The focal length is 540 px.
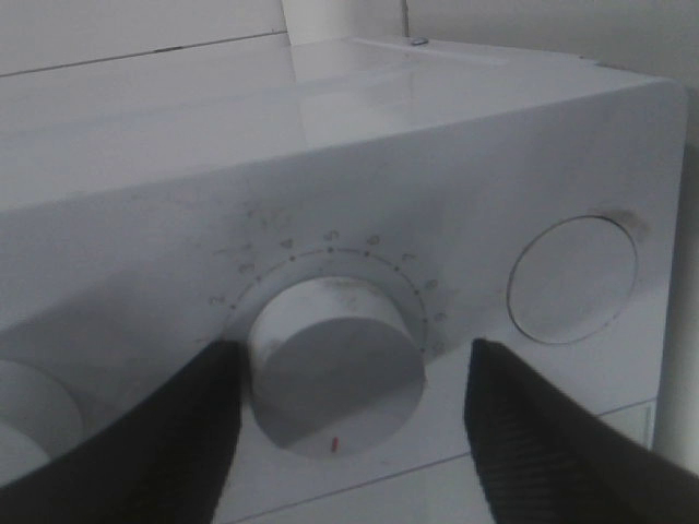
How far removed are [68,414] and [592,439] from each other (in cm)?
9.9

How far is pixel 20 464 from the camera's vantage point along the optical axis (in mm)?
102

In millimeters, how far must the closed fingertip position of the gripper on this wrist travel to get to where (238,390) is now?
26

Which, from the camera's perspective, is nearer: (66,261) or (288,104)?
(66,261)

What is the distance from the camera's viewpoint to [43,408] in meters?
0.106

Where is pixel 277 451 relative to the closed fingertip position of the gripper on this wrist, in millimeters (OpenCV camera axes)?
(-18, 21, 15)

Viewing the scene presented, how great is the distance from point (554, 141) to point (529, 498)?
0.073 metres

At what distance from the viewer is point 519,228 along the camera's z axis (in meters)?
0.127

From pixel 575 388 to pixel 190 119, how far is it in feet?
0.431

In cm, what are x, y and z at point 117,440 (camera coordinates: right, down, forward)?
(-3.3, 2.8, 7.9)

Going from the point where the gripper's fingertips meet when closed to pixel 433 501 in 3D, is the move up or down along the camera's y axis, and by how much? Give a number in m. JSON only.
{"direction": "down", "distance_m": 0.042}

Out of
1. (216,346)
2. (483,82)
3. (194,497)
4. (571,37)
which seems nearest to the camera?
(194,497)

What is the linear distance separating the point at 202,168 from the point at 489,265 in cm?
6.8

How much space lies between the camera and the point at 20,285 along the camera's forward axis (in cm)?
10.7

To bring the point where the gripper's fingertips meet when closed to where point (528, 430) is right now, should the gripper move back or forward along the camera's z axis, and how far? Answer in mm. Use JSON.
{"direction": "back", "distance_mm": 33}

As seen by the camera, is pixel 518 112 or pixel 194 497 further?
pixel 518 112

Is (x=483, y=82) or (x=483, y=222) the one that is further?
(x=483, y=82)

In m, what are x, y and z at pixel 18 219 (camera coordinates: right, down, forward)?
(-0.062, -0.004, 0.102)

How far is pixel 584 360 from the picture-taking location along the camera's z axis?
0.482ft

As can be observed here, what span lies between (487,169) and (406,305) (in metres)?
0.036

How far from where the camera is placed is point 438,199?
120mm

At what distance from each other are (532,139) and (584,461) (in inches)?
2.76

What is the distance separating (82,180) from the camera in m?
0.111

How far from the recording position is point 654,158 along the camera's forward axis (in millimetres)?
128

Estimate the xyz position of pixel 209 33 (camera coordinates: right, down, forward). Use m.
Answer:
(-0.207, -0.307, 0.812)

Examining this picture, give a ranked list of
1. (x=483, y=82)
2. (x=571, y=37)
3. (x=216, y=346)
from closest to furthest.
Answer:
(x=216, y=346), (x=483, y=82), (x=571, y=37)

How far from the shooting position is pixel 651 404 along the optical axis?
160 mm
